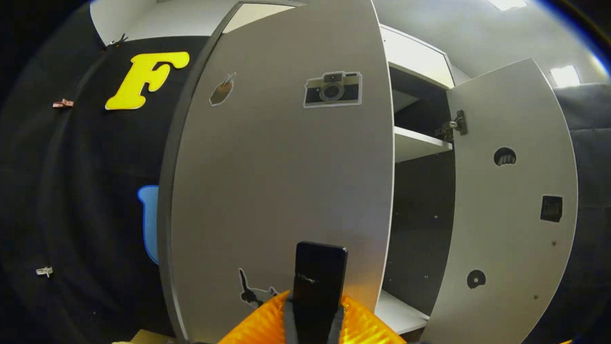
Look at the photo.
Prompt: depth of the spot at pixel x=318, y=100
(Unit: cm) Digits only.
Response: 18.3

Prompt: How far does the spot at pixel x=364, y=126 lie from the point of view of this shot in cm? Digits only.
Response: 15.9

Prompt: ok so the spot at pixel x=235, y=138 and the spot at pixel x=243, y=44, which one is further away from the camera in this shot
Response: spot at pixel x=243, y=44

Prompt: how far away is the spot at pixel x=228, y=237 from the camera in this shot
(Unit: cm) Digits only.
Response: 18.7

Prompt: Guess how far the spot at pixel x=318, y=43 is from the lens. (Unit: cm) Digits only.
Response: 20.7

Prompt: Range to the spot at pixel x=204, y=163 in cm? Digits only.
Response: 22.1

